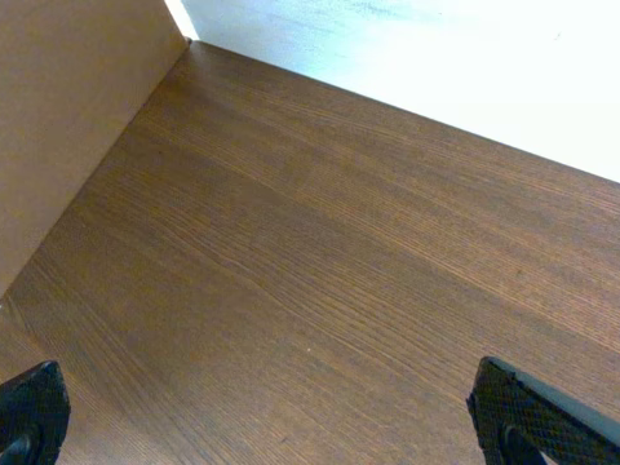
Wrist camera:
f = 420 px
> Could you figure out which of the spot at pixel [523, 319] and the spot at pixel [375, 186] is farther away?
The spot at pixel [375, 186]
> So how far away from us is the spot at pixel [124, 215] in this picture?
Approx. 48.9 cm
> Could you tell me how far apart the spot at pixel [394, 305] and the spot at pixel [389, 40] really are?
Approx. 25.4 cm
> From the camera, how far is the spot at pixel [125, 52]?
Approx. 49.3 cm
> At what distance from the camera does the spot at pixel [191, 282] appear?
Approx. 44.3 cm
